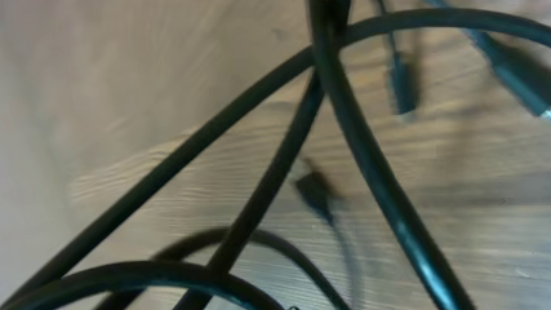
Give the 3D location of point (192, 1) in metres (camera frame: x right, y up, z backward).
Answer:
(-0.061, 0.114, -0.326)

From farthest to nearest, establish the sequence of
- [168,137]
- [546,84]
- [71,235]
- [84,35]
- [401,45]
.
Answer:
1. [71,235]
2. [84,35]
3. [168,137]
4. [401,45]
5. [546,84]

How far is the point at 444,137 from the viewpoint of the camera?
0.628ft

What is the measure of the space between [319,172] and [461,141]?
3.85 inches

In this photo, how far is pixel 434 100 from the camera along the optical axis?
19.1 cm

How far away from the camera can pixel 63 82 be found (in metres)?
0.65

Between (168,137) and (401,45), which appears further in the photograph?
(168,137)

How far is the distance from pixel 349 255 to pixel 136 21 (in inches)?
11.65

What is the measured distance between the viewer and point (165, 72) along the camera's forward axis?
38.8cm

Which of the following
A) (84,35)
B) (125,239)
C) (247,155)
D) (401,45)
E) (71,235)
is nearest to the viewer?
(401,45)

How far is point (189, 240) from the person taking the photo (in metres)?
0.44

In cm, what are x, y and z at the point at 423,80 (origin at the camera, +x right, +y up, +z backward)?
(7.0, 3.5, -19.3)

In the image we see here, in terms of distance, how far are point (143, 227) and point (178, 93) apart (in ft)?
0.77

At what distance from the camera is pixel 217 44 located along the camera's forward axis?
0.31 meters

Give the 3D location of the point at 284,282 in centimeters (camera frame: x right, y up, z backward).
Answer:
(0.7, -10.0, -32.6)

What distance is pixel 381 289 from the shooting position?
0.24 metres

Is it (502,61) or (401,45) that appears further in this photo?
(401,45)

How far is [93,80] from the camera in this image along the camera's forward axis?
1.783ft

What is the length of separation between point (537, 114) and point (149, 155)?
0.39 m

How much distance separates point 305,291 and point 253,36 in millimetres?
184

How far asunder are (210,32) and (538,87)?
9.05 inches

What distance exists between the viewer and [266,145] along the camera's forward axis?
0.30m

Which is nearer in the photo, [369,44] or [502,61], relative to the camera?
[502,61]
